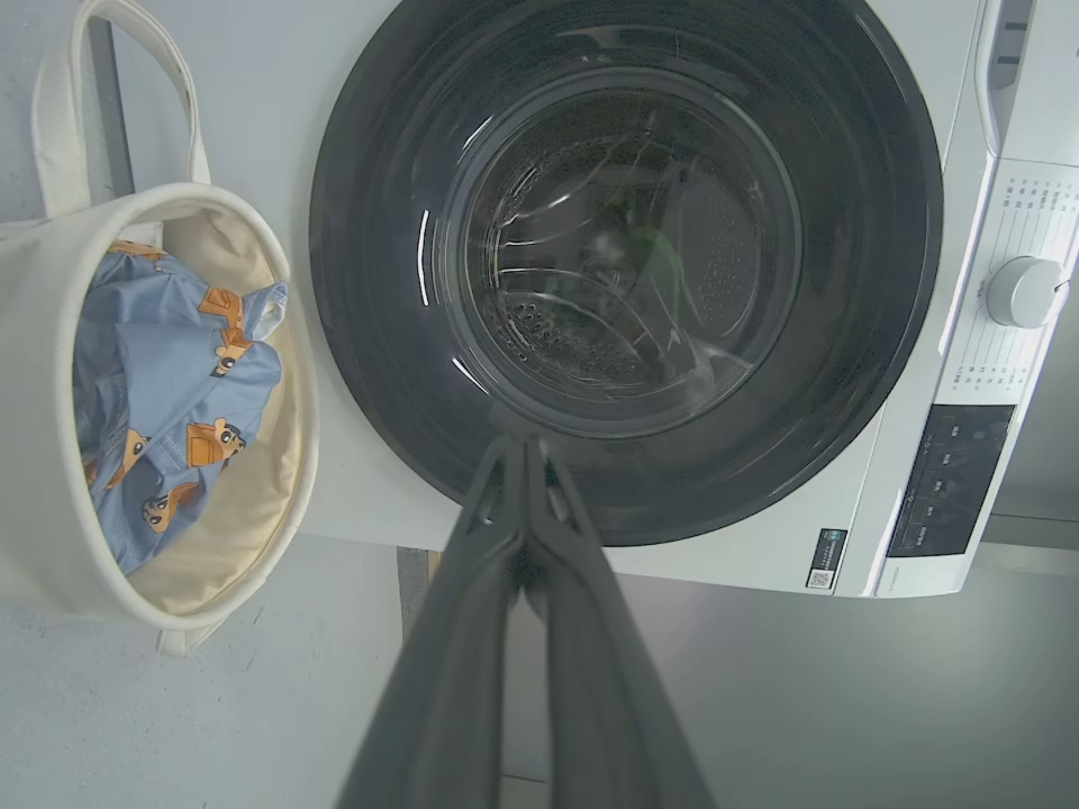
the dial width, estimated (centimeters)	6
